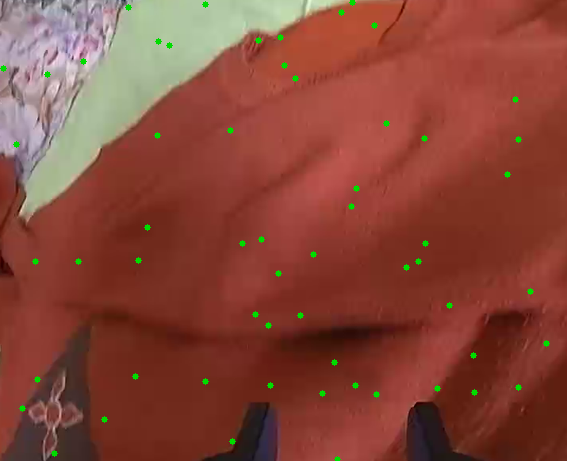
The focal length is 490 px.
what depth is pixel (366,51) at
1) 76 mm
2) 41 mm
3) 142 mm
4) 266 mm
4
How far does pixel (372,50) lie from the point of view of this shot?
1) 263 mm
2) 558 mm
1
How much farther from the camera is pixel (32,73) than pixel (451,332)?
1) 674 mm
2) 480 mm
2
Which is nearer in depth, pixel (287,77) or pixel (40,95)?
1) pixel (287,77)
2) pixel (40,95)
1
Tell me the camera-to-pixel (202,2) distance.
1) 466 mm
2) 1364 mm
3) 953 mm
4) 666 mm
1
